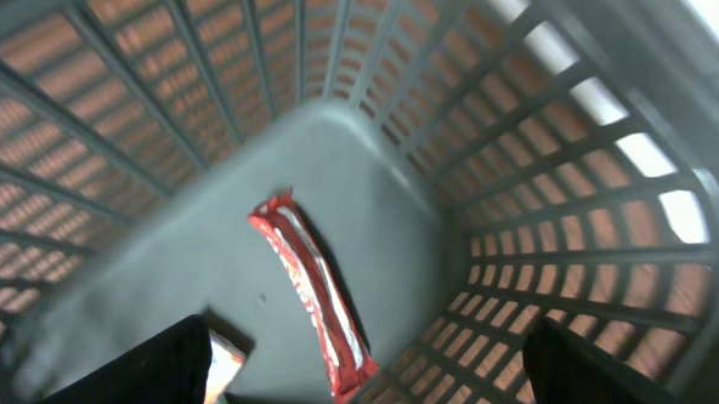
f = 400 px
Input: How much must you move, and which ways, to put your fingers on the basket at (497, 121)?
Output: Right: 87 mm / up: 4 mm / forward: 185 mm.
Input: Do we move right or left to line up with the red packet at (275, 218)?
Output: Left.
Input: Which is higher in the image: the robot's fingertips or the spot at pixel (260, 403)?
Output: The robot's fingertips.
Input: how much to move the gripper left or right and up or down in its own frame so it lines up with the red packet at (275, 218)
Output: Left: 79 mm / down: 96 mm.
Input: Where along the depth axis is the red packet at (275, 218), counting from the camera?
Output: 348 mm.
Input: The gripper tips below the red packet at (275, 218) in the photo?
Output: Yes.
